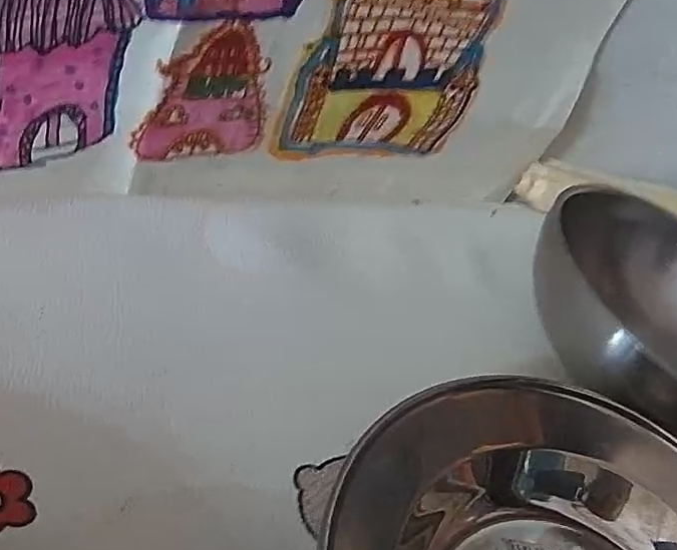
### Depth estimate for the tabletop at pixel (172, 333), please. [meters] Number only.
0.228

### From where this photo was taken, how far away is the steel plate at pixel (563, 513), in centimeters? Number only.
19.6

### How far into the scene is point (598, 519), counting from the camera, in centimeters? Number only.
19.6

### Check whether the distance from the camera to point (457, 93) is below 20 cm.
No

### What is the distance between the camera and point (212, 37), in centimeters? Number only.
24.7

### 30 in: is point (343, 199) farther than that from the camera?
No

